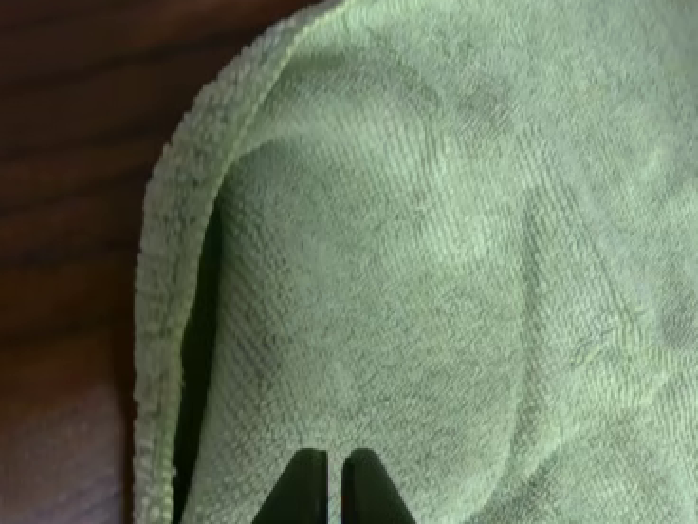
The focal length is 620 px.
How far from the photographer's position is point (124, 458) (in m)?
0.129

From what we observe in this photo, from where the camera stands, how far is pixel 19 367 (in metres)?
0.122

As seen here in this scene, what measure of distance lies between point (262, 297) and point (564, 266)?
0.087 metres

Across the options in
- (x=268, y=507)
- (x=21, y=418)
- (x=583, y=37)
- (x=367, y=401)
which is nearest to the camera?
(x=268, y=507)

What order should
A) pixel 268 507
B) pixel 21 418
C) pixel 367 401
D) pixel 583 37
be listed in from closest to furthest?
1. pixel 268 507
2. pixel 21 418
3. pixel 367 401
4. pixel 583 37

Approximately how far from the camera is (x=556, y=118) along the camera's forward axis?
175 mm

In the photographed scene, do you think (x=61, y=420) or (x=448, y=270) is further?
(x=448, y=270)

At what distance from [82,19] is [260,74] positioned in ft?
0.133

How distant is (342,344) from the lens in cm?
14.3

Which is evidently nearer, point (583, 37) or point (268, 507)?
point (268, 507)

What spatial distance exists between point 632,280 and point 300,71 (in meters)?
0.113

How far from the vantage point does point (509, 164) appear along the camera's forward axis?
0.166m

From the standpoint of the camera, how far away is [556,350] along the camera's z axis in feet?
0.555

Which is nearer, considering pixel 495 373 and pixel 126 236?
pixel 126 236

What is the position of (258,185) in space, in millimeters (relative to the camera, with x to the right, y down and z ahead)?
(-20, -17, 135)

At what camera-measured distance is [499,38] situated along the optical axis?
16.8 cm

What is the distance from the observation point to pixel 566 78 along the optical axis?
178mm

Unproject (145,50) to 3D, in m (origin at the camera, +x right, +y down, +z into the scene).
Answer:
(-0.045, -0.046, 0.134)

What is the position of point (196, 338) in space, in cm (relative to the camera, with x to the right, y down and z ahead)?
(-3.3, 1.6, 13.1)

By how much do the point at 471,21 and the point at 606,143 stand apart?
0.179 feet

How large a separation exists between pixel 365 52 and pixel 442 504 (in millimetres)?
112

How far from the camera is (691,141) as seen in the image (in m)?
0.197

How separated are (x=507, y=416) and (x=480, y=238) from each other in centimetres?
4.7
